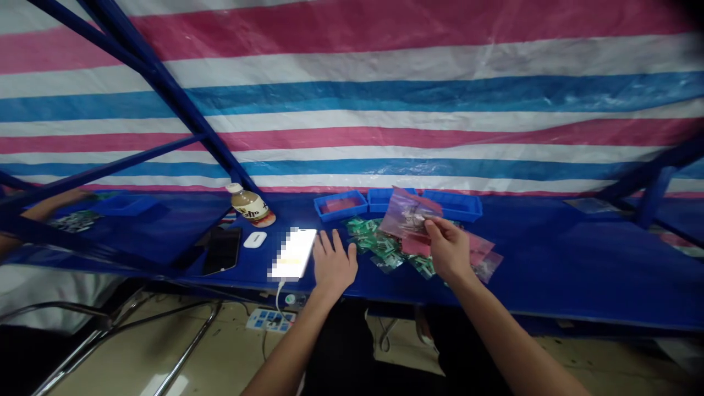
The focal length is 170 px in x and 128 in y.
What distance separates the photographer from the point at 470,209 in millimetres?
511

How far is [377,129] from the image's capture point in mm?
490

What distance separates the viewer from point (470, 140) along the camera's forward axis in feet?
1.51

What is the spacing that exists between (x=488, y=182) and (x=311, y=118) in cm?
59.7

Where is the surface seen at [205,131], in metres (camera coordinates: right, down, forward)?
(-0.385, -0.237, 0.456)

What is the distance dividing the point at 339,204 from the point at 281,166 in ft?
0.89

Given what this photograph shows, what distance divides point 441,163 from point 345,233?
0.42m

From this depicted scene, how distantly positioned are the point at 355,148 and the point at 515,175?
496 millimetres

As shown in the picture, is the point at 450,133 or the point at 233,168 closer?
the point at 450,133

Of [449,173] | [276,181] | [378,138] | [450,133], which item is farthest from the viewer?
[276,181]

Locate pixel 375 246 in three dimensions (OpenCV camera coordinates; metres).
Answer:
(0.061, 0.153, 0.423)

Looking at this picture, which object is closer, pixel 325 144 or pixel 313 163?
pixel 325 144

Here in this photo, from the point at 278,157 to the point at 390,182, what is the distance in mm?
392

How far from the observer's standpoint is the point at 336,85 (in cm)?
40.1

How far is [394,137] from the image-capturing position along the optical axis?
1.633 ft

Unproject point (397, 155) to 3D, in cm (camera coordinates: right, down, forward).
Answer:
(15.2, -19.0, 56.5)

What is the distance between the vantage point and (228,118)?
45.3cm

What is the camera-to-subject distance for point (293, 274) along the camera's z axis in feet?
1.19

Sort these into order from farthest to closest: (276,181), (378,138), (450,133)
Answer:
(276,181) > (378,138) > (450,133)

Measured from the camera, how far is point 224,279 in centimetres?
40.5

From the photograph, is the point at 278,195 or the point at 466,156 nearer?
the point at 466,156

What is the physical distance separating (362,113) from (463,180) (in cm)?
41.9

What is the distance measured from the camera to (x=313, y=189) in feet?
2.14
